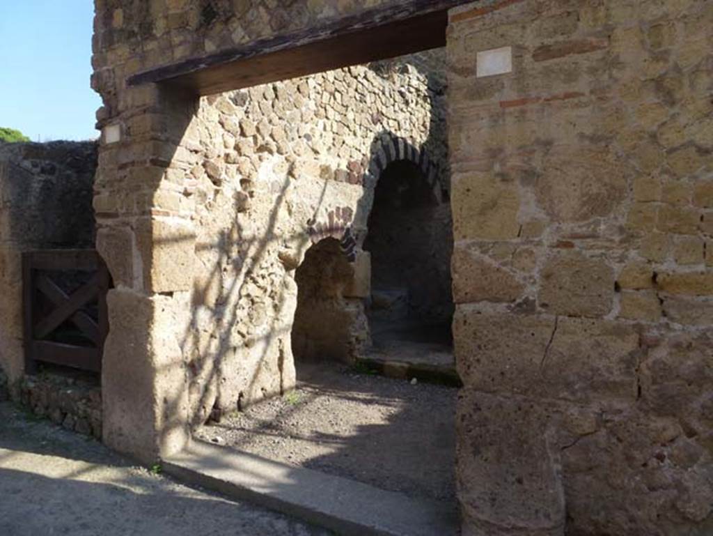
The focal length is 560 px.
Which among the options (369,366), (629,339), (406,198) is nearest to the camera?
(629,339)

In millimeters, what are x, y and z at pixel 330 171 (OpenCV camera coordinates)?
(-253, -938, 5410)

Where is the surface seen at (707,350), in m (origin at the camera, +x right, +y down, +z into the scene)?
(1.22, 0.29, 1.94)

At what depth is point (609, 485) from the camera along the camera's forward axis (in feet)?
6.97

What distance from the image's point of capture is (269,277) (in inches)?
183

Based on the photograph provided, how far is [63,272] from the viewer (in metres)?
4.65

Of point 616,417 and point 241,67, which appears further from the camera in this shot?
point 241,67

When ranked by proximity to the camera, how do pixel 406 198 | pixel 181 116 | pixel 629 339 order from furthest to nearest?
pixel 406 198
pixel 181 116
pixel 629 339

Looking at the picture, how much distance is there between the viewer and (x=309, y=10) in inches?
105

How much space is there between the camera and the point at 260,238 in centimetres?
446

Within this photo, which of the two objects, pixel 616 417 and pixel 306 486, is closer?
pixel 616 417

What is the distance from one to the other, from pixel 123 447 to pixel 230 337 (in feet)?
3.38

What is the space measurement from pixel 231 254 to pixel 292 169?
1064 millimetres

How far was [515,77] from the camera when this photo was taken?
2234 millimetres

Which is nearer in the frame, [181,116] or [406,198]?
[181,116]

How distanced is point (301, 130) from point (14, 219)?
7.82 ft

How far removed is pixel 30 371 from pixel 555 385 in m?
3.90

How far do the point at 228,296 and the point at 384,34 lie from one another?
228 cm

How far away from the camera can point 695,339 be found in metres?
1.96

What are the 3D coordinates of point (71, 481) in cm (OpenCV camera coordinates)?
(-163, 122, 319)

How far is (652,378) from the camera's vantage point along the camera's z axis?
203cm

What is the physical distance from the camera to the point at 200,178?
3.76m

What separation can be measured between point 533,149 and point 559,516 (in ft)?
4.68
